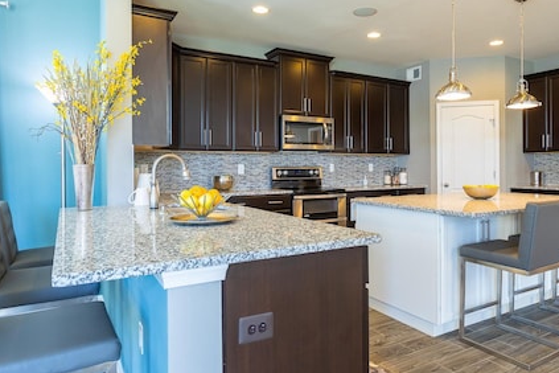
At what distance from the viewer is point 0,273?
227 centimetres

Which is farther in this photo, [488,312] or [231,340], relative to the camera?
[488,312]

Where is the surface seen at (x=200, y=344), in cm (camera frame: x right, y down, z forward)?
(-23, 48, 126)

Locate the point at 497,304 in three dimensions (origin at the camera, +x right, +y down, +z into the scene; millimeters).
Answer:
(1652, 891, 2902)

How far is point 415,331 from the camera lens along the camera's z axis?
114 inches

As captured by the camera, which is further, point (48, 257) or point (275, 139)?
point (275, 139)

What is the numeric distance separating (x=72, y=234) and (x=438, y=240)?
2.23 meters

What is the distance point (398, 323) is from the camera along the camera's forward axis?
307 cm

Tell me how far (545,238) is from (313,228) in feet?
5.45

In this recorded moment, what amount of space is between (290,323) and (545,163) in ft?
18.7

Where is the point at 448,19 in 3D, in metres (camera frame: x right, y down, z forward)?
(1.74, -1.71, 3.88)

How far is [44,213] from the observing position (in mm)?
3588

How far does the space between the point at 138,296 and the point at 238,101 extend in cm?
339

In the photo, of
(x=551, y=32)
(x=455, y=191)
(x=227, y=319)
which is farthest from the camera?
(x=455, y=191)

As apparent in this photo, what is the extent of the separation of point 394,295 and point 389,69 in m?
4.09

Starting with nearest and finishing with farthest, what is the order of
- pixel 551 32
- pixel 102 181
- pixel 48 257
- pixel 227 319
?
pixel 227 319 < pixel 48 257 < pixel 102 181 < pixel 551 32

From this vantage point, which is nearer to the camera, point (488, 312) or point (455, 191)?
point (488, 312)

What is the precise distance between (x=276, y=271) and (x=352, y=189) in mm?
4075

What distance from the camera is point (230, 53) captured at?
489 centimetres

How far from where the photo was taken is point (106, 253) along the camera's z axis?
1255 mm

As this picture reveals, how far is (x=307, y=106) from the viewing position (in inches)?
199

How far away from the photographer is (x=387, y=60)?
5619mm

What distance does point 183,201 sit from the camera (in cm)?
186
